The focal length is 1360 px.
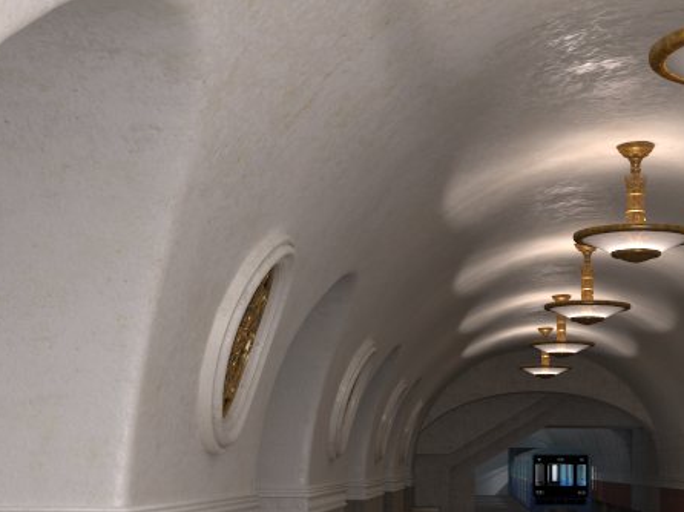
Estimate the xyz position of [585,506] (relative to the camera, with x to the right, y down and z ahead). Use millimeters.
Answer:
(8348, 8599, 45834)

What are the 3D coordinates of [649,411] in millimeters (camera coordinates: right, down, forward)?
(6673, 3362, 29022)

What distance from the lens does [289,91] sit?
19.3 feet

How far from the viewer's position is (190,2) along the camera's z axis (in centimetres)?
444

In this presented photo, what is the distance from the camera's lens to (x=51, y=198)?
5415mm

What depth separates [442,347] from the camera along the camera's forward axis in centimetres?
2113

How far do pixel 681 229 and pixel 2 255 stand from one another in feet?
20.8

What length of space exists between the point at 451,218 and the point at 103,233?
648cm

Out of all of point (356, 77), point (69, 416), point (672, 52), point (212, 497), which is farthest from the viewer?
point (212, 497)

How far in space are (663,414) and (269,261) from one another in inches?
857

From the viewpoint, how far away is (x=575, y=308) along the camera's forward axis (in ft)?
50.3

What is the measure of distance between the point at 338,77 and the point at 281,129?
0.39 metres

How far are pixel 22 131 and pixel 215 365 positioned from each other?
75.4 inches

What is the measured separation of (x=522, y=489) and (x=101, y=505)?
48896 mm

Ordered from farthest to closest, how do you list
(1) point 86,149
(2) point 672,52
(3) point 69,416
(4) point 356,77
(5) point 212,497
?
1. (5) point 212,497
2. (4) point 356,77
3. (2) point 672,52
4. (3) point 69,416
5. (1) point 86,149

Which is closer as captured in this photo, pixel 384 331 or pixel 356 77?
pixel 356 77

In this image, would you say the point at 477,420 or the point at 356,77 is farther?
the point at 477,420

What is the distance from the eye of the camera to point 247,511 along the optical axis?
8.48 meters

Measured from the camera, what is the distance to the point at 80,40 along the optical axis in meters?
4.71

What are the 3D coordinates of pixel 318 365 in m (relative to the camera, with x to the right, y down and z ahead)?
(-0.20, 0.92, 11.40)

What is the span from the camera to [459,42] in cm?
717

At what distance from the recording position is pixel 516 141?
33.0ft

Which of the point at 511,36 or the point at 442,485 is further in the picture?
the point at 442,485
